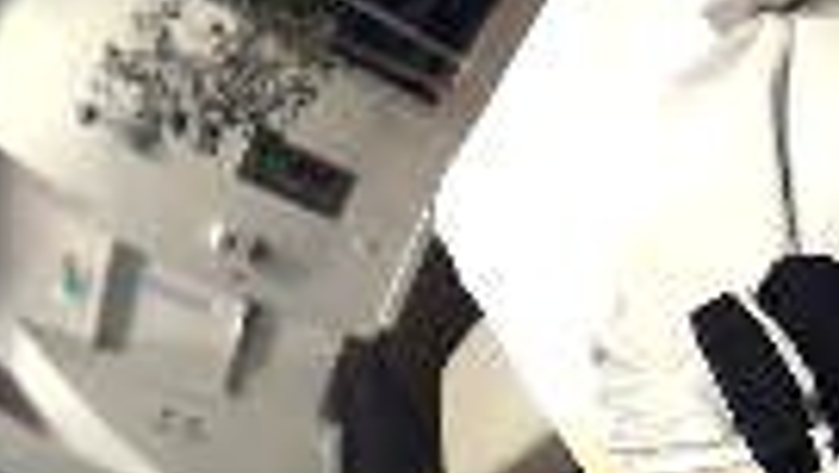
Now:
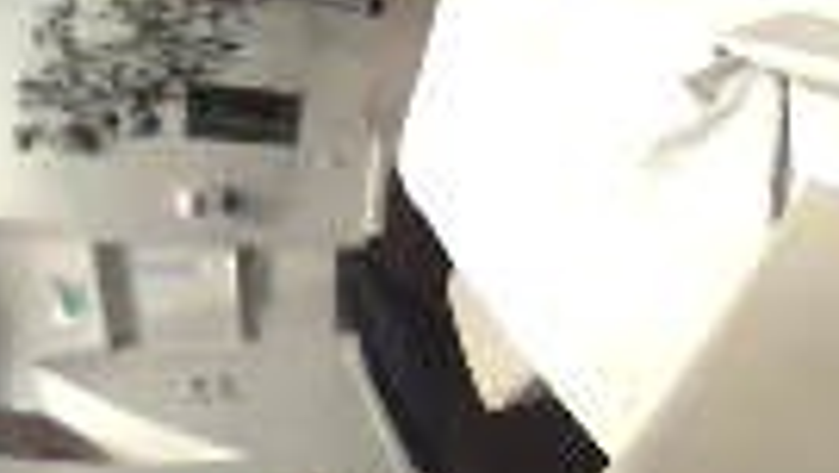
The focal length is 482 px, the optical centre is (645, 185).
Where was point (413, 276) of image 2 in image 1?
[411, 377]
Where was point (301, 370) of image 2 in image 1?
[273, 442]
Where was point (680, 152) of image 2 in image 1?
[701, 86]
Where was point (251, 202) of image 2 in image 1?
[278, 260]
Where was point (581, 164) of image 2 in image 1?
[607, 145]
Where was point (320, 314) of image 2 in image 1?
[310, 394]
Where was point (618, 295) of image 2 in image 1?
[617, 243]
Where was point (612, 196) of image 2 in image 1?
[630, 159]
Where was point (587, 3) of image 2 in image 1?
[638, 27]
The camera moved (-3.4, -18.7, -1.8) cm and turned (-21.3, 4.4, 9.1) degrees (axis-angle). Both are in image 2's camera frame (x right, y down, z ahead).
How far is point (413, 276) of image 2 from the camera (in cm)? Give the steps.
In image 1: (411, 377)
Lens distortion: too large to triangulate
Depth ≈ 260.1 cm
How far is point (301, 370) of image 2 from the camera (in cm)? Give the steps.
In image 1: (273, 442)
Lens distortion: too large to triangulate
Depth ≈ 318.6 cm
